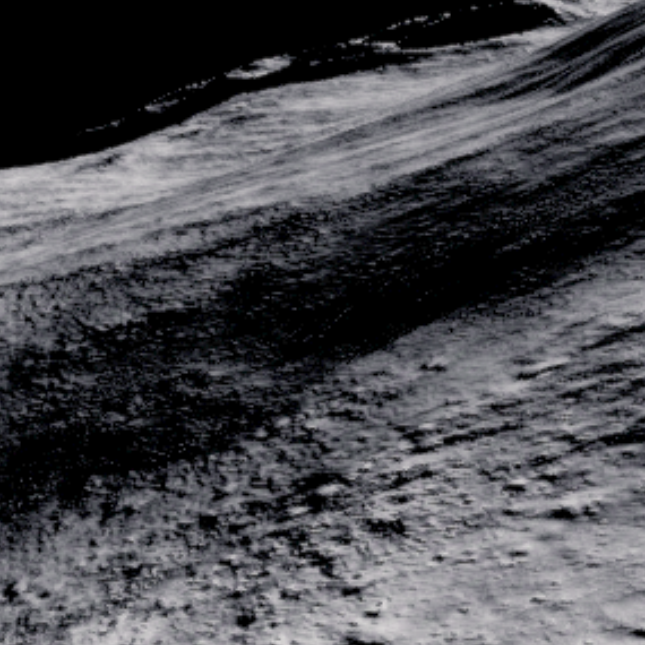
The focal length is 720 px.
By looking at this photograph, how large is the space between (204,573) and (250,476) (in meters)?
9.10

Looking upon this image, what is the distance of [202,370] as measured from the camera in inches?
2117

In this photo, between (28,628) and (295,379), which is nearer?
(28,628)

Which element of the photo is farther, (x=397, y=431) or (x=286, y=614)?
(x=397, y=431)

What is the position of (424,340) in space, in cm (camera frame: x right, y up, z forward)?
(562, -117, 3980)

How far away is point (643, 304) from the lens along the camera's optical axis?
27.5m

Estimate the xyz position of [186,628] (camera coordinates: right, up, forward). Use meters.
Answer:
(-4.00, -8.94, 20.47)

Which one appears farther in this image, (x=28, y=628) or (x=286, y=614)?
(x=28, y=628)

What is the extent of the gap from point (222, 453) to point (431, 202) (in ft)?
116

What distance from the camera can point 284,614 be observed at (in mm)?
17897

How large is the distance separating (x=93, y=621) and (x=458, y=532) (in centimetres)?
1519

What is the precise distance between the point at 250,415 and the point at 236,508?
1274 centimetres

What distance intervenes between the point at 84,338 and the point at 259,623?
57831mm

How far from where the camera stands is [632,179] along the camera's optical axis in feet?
148

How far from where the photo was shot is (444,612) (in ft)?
45.3

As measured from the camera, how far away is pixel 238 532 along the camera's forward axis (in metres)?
27.2

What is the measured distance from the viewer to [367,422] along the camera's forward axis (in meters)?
32.3

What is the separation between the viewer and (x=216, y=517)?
3057cm

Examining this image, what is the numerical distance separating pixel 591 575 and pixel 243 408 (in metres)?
33.5

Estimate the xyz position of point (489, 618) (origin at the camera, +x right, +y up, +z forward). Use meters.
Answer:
(3.16, -5.63, 12.73)

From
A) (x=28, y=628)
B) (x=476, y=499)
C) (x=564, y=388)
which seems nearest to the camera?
(x=476, y=499)

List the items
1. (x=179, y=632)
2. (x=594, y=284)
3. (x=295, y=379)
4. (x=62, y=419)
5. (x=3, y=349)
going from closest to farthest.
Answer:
(x=179, y=632) < (x=594, y=284) < (x=295, y=379) < (x=62, y=419) < (x=3, y=349)

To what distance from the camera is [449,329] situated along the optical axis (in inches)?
1547
